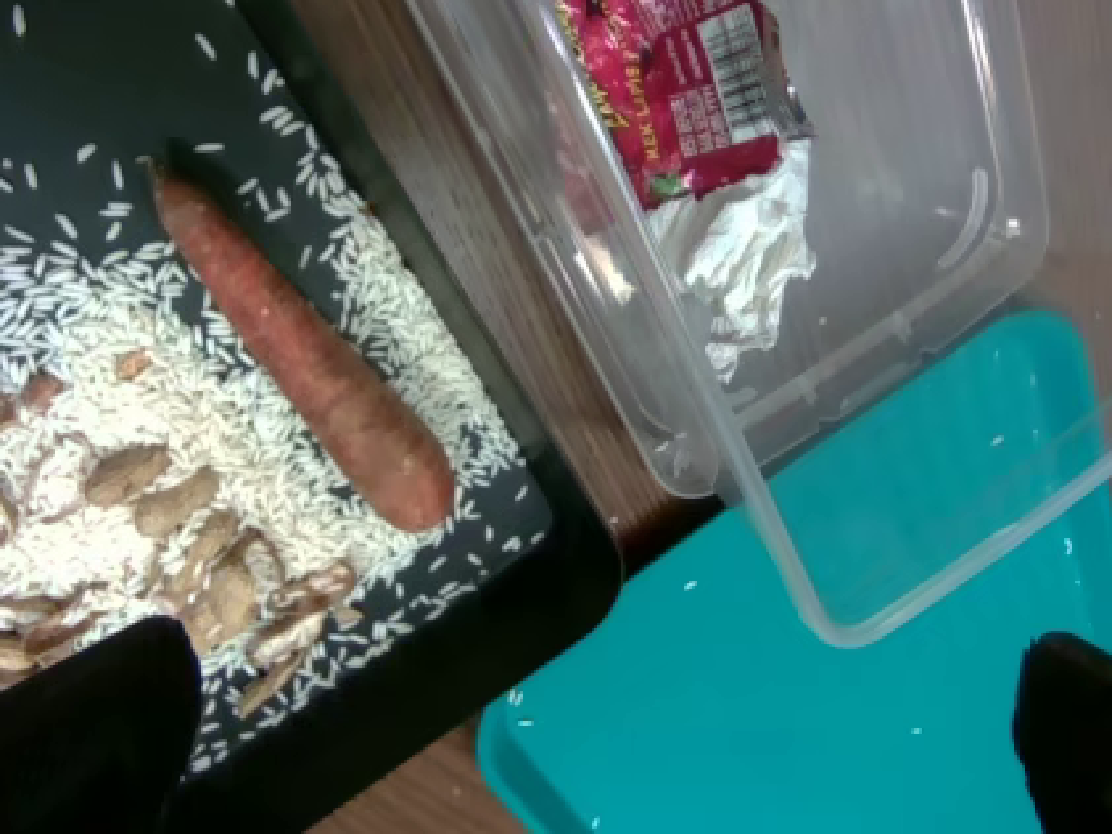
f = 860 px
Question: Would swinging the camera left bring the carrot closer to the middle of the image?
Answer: Yes

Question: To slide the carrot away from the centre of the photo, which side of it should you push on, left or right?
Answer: Right

